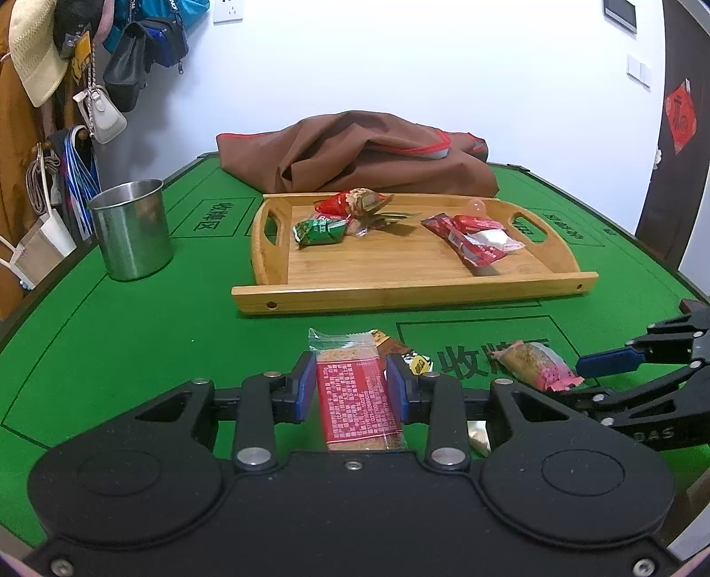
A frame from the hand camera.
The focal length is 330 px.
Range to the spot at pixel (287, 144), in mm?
From the viewpoint of this photo, the spot at pixel (287, 144) is 502 mm away.
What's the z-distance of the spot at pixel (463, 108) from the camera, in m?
The range from the camera to the spot at pixel (463, 108) is 0.853 m.
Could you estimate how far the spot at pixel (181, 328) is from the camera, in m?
The spot at pixel (181, 328) appears at a camera distance of 0.248 m.
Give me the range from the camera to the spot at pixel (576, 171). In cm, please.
The spot at pixel (576, 171) sits 96.7 cm from the camera.
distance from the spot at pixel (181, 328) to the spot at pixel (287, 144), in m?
The estimated distance from the spot at pixel (287, 144) to the spot at pixel (181, 328) is 0.365 m.
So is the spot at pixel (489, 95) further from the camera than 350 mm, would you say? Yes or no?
Yes.
